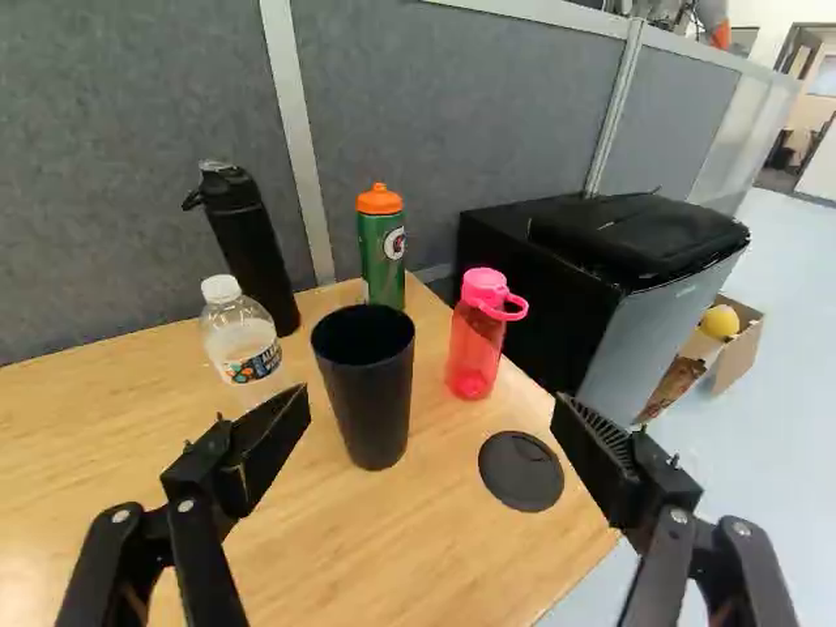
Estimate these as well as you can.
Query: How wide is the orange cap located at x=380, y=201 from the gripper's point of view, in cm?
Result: Something like 6.6 cm.
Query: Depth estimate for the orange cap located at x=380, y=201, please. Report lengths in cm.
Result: 44.7 cm or so.
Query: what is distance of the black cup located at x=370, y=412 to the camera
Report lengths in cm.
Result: Close to 27.2 cm.
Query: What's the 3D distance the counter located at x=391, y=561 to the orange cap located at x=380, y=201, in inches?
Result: I'd say 16.8 in.
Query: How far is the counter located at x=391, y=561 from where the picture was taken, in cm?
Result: 27.8 cm from the camera.
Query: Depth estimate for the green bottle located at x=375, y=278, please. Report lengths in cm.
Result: Roughly 50.8 cm from the viewpoint.
